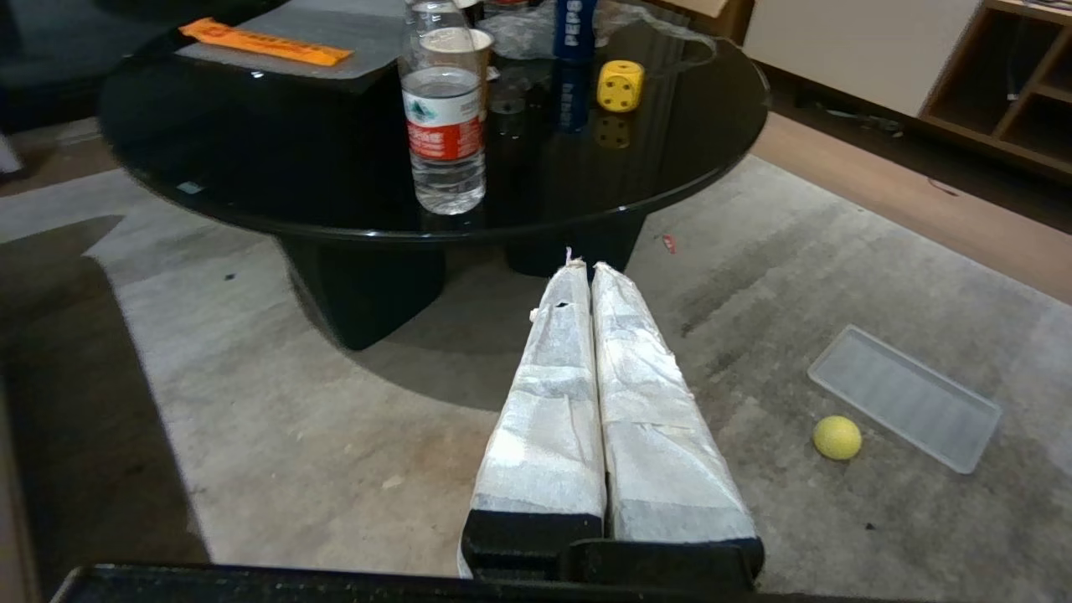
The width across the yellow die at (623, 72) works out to 5.4 cm.
